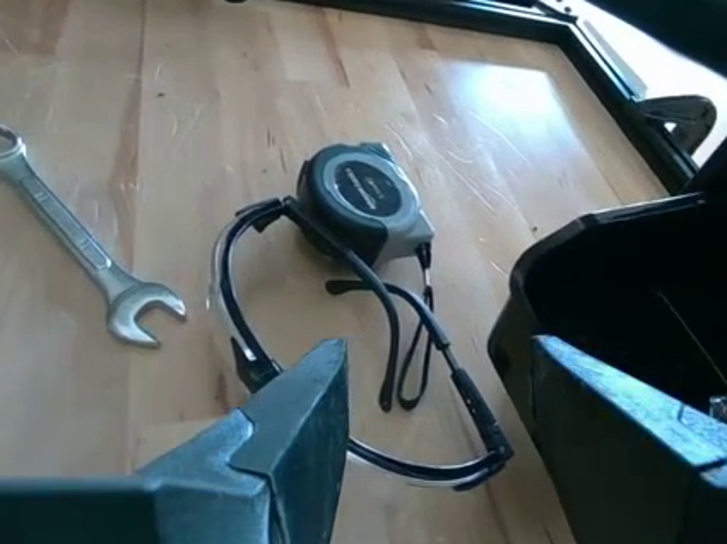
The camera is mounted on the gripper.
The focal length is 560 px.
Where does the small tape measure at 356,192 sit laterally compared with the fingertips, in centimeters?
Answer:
That's 2.8 cm to the left.
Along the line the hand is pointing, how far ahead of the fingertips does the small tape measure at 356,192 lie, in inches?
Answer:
It's 6.4 in.
